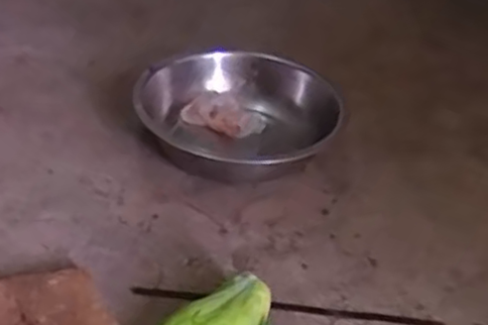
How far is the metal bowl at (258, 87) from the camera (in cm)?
86.8
